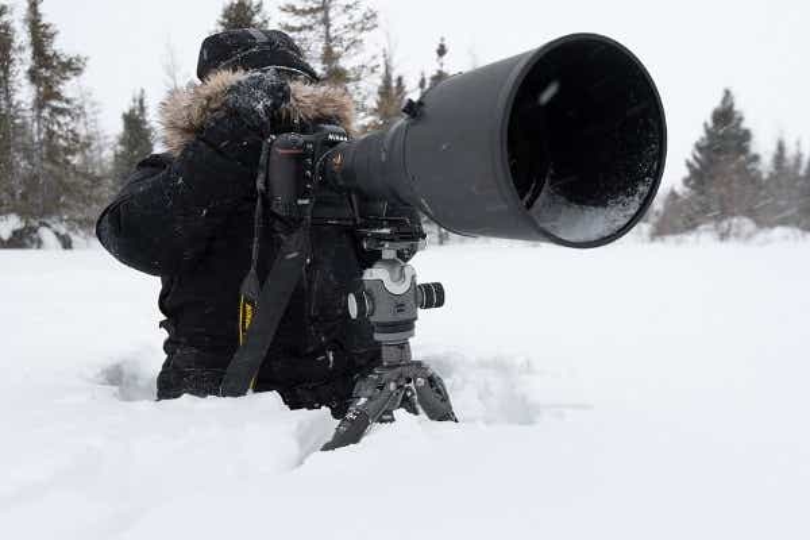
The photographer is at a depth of one hundred sixty centimetres.
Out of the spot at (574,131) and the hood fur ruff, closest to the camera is the spot at (574,131).
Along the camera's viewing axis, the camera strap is one hundred forty-two centimetres out.
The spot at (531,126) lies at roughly one hundred twelve centimetres from the camera.
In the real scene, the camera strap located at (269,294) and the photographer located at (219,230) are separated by twenty-six centimetres, point to point.
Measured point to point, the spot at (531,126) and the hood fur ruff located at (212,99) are sixty-six centimetres apart.
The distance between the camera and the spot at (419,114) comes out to one hundred seven centimetres.
